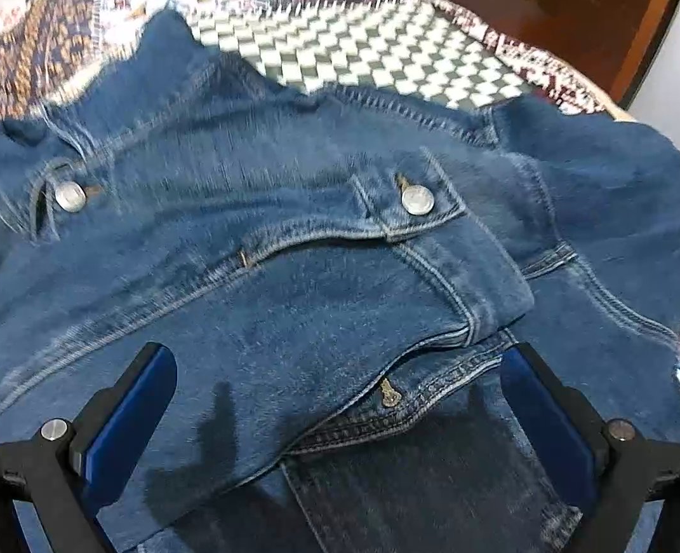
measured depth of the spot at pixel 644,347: 15.8 centimetres
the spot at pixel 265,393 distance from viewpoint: 16.8 centimetres
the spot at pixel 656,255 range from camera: 18.4 centimetres
